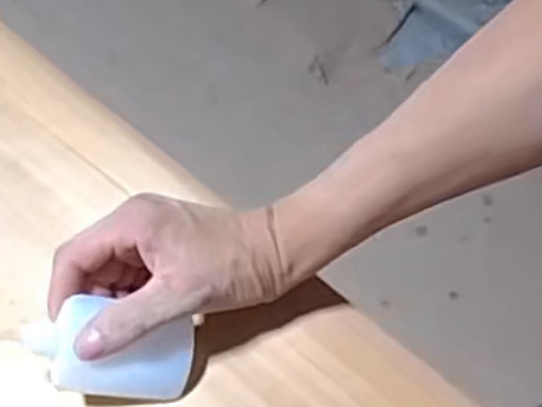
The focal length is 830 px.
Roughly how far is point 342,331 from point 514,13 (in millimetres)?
200

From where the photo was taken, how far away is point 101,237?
1.371 feet

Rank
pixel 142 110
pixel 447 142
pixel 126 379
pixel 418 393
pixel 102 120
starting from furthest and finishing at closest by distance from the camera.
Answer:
pixel 142 110, pixel 102 120, pixel 418 393, pixel 126 379, pixel 447 142

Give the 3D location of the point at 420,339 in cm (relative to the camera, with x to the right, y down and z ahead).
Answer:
(26.1, 23.9, 147.0)

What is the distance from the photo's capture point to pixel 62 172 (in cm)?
50.6

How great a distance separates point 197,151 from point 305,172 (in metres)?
0.202

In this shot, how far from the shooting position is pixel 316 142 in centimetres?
149.3

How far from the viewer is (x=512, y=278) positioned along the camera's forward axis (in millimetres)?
1453

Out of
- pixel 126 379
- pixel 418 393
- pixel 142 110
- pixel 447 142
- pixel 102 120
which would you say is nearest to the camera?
pixel 447 142

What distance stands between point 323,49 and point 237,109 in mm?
195

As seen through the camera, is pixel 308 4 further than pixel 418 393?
Yes

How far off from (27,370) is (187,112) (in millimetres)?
1013

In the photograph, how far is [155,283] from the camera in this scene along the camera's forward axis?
407 millimetres

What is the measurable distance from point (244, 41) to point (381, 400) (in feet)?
3.619

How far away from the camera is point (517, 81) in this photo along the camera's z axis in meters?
0.363

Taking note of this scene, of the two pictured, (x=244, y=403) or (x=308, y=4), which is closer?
(x=244, y=403)

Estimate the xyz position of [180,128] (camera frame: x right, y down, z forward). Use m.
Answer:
(-0.157, -0.129, 1.430)

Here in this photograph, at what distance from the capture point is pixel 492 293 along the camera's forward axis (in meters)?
1.453

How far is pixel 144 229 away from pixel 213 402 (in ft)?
0.338

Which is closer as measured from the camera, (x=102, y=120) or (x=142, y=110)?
(x=102, y=120)

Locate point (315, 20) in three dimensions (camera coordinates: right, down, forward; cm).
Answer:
(8.1, -33.5, 152.4)

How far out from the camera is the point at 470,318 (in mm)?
1456

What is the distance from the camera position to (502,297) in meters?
1.455
